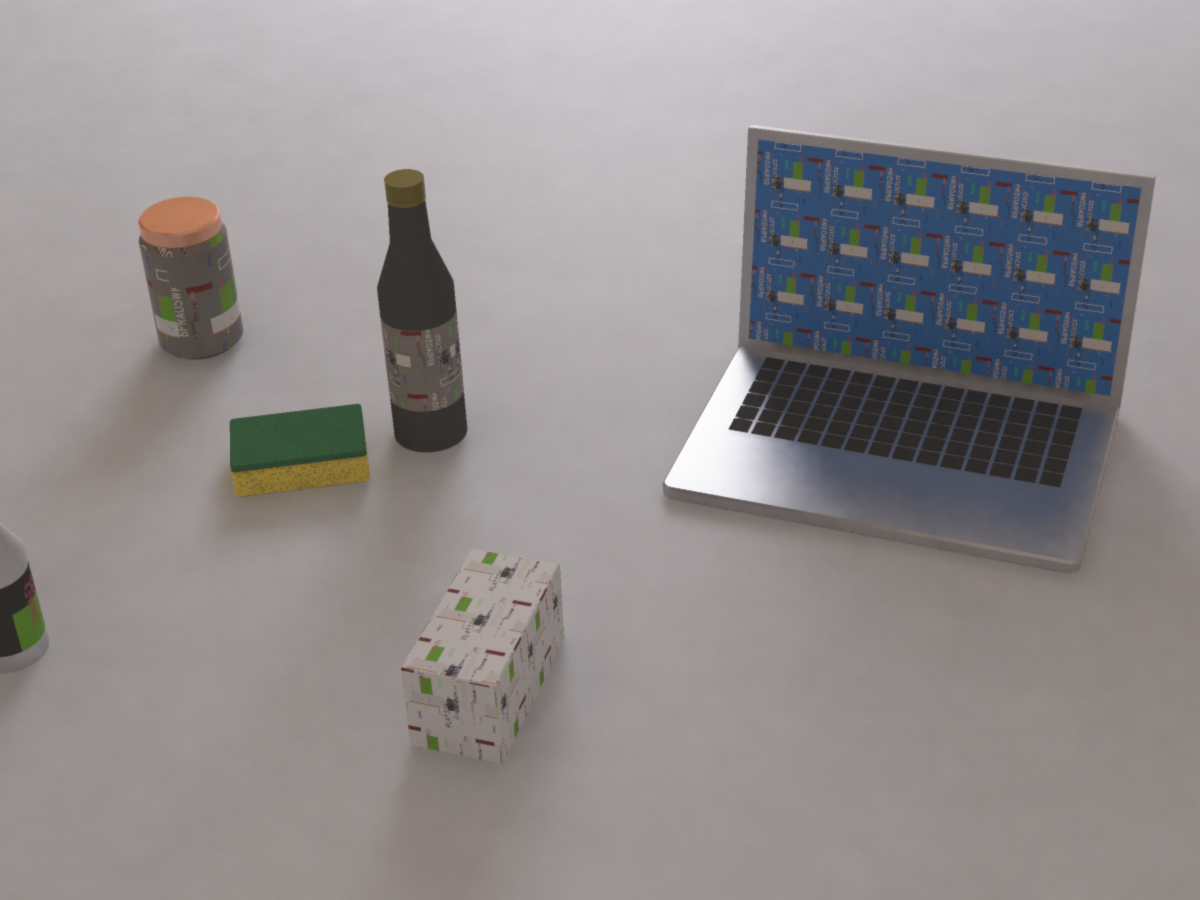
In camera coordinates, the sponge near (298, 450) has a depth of 1.50 metres.
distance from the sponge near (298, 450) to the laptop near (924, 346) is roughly 0.52 metres
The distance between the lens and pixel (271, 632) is 1.37 metres.
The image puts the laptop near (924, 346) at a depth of 1.57 metres.
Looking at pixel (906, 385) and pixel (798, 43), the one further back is pixel (798, 43).
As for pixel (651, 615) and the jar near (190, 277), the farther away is the jar near (190, 277).
